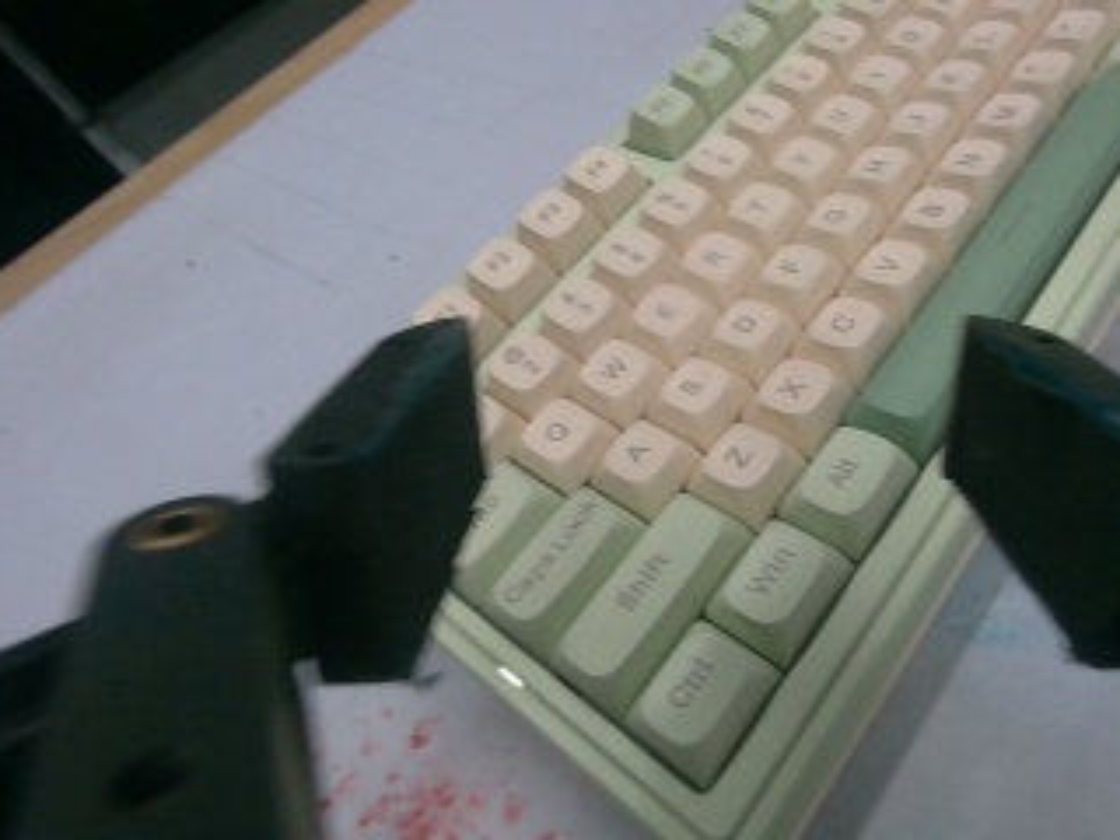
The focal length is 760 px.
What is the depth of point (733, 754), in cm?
12.4
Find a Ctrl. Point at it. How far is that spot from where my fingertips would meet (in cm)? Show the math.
Where the fingertips would meet: pixel (710, 388), depth ≈ 10.8 cm
Ctrl: pixel (705, 698), depth ≈ 12.3 cm
Ahead = object depth − fingertip depth = 12.3 − 10.8 = 1.5 cm
Right of the fingertips ≈ 0.0 cm
Down from the fingertips ≈ 5.0 cm
Distance = √(ahead² + right² + down²) = √(1.5² + 0.0² + 5.0²) = 5.2 cm
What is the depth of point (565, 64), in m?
0.324
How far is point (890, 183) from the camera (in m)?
0.180
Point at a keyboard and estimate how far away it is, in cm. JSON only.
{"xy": [894, 166], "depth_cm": 18.3}
